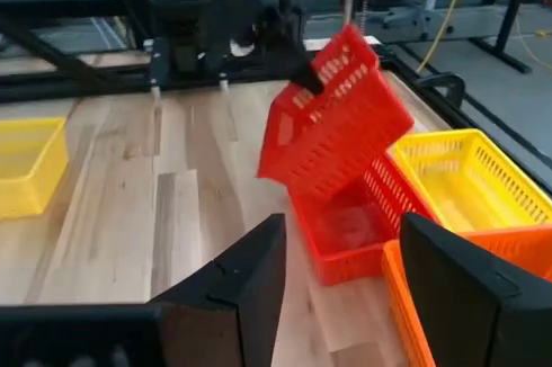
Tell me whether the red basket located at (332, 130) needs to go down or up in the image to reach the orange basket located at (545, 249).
down

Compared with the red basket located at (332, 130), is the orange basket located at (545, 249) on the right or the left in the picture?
right

